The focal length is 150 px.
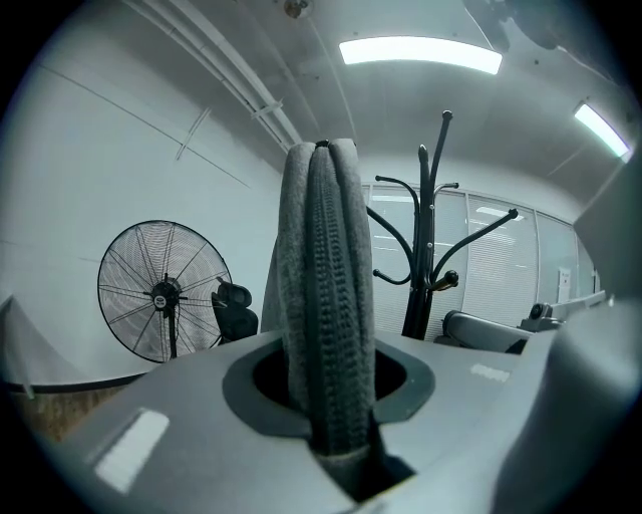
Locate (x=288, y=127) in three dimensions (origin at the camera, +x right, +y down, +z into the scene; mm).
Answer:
(-330, -1279, 1237)

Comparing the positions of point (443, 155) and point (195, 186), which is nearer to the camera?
point (195, 186)

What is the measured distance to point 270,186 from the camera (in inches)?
72.98

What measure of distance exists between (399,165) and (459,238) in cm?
102.0

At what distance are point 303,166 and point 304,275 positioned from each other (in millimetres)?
67

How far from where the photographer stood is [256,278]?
1.728 meters

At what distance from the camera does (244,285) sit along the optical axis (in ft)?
5.175

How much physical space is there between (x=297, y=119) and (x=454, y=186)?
220.2cm

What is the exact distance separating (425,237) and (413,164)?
5.569ft

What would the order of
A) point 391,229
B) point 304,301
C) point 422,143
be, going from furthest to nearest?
point 422,143 > point 391,229 > point 304,301

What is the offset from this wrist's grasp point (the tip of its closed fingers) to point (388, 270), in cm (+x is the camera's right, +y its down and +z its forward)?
(63.6, 9.3, 126.2)

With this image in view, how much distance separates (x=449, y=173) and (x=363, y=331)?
6.726 ft

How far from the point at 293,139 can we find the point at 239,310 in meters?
1.700

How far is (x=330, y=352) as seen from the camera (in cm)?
6.1

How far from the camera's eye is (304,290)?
0.235ft

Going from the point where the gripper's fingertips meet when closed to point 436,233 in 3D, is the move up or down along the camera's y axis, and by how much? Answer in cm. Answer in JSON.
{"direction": "up", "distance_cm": 26.4}

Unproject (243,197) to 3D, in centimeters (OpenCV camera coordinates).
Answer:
(-86.1, -64.1, 150.2)

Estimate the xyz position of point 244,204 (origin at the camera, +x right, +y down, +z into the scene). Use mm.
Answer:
(-854, -566, 1526)

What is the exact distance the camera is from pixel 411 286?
0.952ft

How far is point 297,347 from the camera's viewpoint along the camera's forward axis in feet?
0.216

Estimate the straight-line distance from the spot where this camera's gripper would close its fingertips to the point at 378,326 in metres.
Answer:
1.469

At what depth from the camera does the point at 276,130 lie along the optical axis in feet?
4.158

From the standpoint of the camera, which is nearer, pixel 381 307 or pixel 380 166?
pixel 381 307

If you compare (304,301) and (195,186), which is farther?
(195,186)

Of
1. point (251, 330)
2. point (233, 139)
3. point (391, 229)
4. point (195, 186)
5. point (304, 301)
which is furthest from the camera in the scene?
point (233, 139)

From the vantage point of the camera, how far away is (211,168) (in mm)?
1104

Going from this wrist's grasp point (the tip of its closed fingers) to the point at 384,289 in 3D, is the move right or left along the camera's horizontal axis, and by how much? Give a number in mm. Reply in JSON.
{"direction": "right", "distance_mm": 593}
